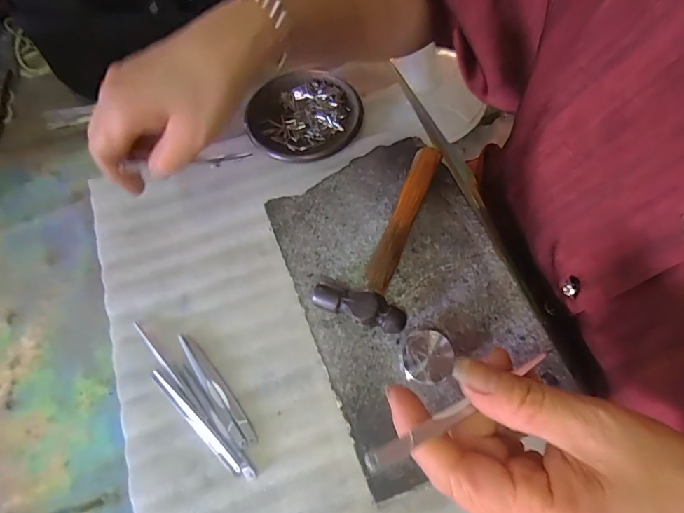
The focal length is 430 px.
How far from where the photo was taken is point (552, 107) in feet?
0.82

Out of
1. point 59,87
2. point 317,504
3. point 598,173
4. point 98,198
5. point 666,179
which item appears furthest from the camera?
point 59,87

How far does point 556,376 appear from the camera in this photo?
0.28 m

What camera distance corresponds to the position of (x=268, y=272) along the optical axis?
1.258ft

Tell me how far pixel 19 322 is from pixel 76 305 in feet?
0.15

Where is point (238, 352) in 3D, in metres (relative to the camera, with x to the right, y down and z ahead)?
(-0.081, 0.077, 0.357)

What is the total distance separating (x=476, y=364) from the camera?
6.91 inches

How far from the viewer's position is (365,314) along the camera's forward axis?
0.928ft

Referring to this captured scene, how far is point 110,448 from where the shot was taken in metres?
0.34

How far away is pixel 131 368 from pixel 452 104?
94.4 cm

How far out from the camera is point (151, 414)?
0.34m

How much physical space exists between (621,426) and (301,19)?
288 millimetres

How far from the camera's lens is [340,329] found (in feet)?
0.99

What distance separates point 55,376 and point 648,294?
428mm

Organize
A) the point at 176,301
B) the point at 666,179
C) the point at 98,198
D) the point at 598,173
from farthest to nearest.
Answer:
the point at 98,198 > the point at 176,301 > the point at 598,173 > the point at 666,179

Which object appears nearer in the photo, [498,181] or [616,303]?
[616,303]

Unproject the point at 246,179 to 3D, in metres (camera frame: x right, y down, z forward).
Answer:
(-0.090, -0.075, 0.427)

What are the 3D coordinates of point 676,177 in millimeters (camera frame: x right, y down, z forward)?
(166, -39, 198)

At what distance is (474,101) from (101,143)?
3.128 ft

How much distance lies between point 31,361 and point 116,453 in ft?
0.36

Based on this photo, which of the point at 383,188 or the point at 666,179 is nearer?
the point at 666,179

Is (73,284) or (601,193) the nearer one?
(601,193)

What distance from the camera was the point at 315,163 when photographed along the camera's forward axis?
0.42 m
